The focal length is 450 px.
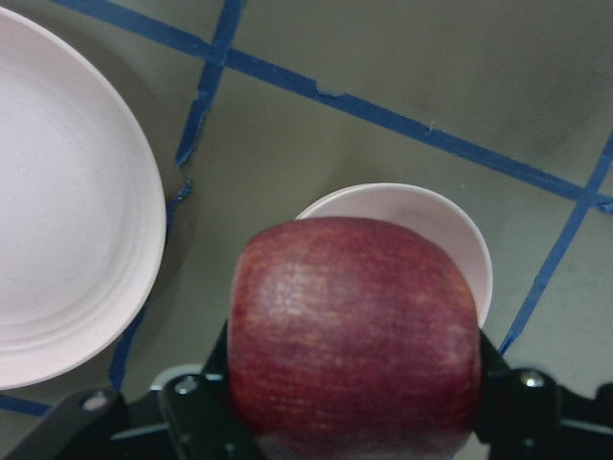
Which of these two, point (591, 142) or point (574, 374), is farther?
point (574, 374)

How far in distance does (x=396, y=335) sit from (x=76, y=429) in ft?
0.240

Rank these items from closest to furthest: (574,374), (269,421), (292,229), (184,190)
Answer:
(269,421), (292,229), (184,190), (574,374)

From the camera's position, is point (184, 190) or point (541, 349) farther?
point (541, 349)

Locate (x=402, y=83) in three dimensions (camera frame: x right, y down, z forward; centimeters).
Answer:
(4.9, -8.0, 24.8)

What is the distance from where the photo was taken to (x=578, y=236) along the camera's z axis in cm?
29.2

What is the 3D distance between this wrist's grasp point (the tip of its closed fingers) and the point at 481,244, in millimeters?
111

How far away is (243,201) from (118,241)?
2.82 inches

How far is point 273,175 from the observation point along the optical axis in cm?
25.4

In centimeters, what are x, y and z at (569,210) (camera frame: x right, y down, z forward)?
(16.3, -1.1, 28.5)

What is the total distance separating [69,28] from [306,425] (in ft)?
0.716

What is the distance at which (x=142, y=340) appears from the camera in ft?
0.895

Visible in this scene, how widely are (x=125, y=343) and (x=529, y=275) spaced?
0.853 ft

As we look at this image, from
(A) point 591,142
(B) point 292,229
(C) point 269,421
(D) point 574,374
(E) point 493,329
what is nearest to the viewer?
(C) point 269,421

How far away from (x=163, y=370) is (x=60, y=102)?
6.51 inches

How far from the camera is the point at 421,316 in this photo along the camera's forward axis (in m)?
0.113

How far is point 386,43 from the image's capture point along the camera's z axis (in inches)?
9.49

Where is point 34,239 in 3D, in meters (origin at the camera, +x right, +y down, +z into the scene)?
(-0.152, 0.006, 0.243)

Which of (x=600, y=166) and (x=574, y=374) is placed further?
(x=574, y=374)

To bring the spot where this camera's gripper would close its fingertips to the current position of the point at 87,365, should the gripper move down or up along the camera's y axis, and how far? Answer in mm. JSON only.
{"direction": "down", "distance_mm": 45}

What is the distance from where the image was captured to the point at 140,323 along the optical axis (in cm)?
26.9

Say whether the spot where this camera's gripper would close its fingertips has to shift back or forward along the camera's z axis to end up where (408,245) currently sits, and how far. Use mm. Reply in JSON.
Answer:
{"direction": "back", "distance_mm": 32}

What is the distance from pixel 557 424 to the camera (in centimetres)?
9.2

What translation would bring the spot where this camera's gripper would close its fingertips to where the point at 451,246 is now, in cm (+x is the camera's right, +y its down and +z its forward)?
(6.4, -2.8, 8.6)

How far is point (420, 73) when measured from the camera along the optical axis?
0.248 meters

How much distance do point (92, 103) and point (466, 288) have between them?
0.190 meters

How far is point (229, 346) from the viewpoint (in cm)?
12.0
